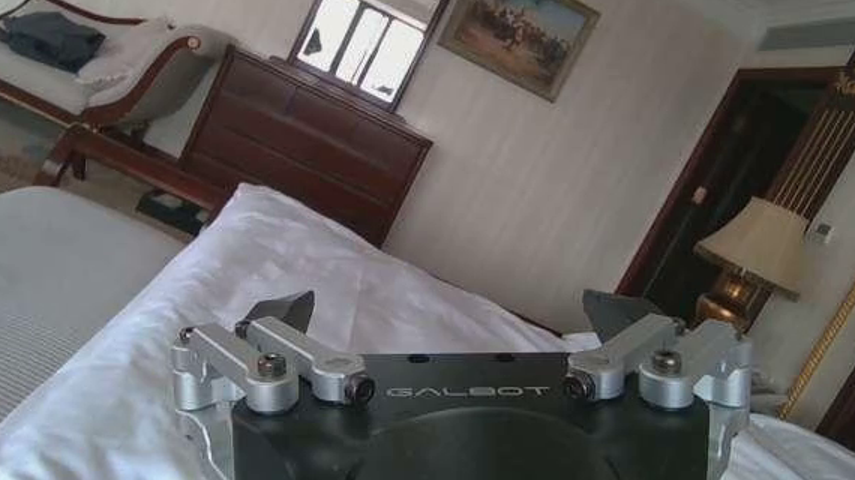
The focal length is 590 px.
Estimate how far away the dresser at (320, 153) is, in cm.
302.5
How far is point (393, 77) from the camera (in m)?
3.489
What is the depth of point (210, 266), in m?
1.090
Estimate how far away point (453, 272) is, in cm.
373.7
